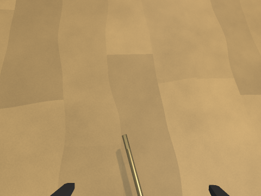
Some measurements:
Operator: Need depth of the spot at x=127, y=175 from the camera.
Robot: Approx. 0.12 m
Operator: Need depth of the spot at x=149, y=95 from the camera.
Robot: Approx. 0.14 m
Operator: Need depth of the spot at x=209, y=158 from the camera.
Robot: Approx. 0.13 m
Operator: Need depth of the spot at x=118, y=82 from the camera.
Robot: Approx. 0.14 m
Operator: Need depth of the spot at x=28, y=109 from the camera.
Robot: Approx. 0.13 m
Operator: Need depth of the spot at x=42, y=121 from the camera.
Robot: Approx. 0.13 m
